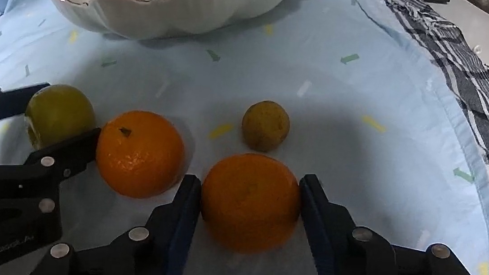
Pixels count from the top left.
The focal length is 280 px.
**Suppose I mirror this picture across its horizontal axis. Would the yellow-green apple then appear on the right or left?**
left

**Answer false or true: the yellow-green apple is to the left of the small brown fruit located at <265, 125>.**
true

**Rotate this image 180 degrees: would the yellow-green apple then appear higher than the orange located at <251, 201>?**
no

